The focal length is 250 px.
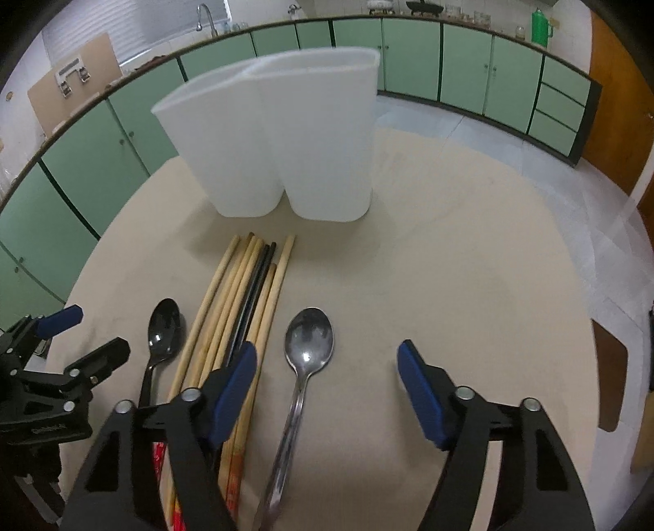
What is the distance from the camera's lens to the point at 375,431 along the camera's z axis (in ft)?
0.368

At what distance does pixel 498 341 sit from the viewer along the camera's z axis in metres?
0.126

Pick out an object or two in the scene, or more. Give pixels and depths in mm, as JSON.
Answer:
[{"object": "white two-compartment holder", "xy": [278, 134], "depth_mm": 141}, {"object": "black spoon", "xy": [163, 329], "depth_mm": 144}, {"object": "steel spoon", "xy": [308, 339], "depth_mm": 141}]

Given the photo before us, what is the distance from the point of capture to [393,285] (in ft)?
0.518

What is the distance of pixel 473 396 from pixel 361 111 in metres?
0.152

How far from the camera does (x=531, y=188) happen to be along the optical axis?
0.639 feet

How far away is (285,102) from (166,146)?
4.639ft

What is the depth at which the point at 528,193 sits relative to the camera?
0.191 metres

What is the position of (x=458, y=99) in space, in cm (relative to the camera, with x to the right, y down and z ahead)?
(99.6, -135.2, 133.5)

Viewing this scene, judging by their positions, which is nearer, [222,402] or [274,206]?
[222,402]

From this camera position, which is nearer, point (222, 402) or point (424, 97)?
point (222, 402)

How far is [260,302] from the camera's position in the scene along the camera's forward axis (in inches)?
6.32

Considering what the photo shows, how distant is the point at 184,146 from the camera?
0.147 metres

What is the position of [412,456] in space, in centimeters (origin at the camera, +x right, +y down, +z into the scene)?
(4.5, 9.3, 10.1)

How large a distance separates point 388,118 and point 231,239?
164.1 centimetres

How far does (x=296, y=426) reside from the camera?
11.8 centimetres

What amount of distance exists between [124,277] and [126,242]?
0.205 feet
